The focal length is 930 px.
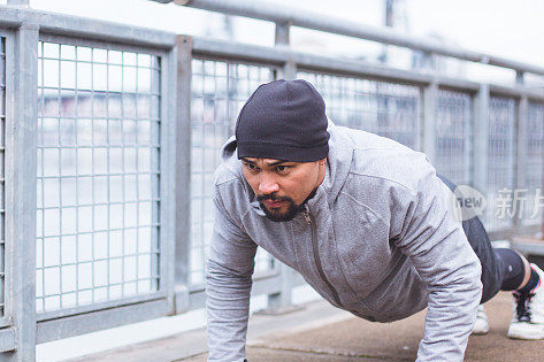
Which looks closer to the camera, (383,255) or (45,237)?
(383,255)

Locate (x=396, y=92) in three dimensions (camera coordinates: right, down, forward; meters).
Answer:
(0.76, -0.54, 5.76)

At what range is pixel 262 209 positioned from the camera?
8.47 feet

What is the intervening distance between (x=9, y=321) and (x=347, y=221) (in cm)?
125

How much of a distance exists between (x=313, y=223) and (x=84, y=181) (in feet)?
3.78

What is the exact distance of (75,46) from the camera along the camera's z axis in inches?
133

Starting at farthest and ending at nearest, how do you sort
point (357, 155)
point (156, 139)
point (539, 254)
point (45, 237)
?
1. point (539, 254)
2. point (156, 139)
3. point (45, 237)
4. point (357, 155)

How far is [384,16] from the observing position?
54559 millimetres

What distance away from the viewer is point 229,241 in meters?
2.85

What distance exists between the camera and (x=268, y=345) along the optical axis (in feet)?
12.6

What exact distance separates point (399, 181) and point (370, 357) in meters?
1.23

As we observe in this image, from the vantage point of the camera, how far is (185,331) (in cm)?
416

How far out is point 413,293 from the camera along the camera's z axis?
2.97m

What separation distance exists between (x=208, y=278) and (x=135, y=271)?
894 mm

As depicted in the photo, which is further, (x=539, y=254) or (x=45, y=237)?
(x=539, y=254)

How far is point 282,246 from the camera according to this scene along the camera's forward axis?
109 inches

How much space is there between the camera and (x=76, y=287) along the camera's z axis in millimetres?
3440

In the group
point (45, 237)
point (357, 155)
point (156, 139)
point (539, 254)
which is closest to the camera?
point (357, 155)

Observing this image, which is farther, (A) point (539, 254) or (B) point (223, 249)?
(A) point (539, 254)

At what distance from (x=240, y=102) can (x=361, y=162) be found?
192 centimetres

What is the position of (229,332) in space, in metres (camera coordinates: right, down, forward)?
(-0.13, 0.48, 2.90)

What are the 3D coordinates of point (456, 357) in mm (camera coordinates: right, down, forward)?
(521, 502, 2640)

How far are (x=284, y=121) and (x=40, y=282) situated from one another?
141cm
